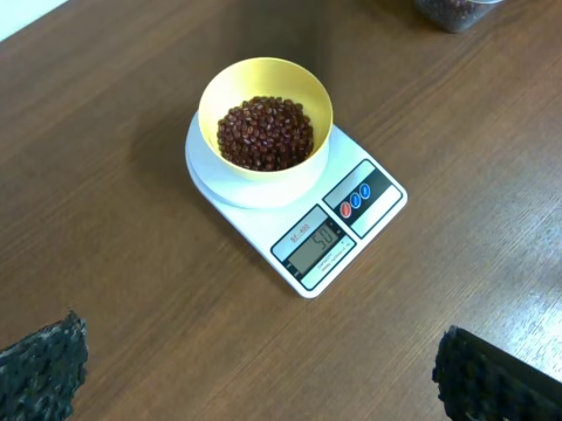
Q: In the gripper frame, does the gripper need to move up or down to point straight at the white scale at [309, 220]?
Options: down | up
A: down
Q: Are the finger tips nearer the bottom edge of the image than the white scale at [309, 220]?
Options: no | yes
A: yes
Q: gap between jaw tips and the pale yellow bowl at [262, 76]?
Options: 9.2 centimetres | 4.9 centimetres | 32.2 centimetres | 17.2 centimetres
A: 32.2 centimetres
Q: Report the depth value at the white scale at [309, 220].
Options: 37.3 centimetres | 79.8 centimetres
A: 37.3 centimetres
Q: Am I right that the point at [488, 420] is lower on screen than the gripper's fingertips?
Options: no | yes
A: yes
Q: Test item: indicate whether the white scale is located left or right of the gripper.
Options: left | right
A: right
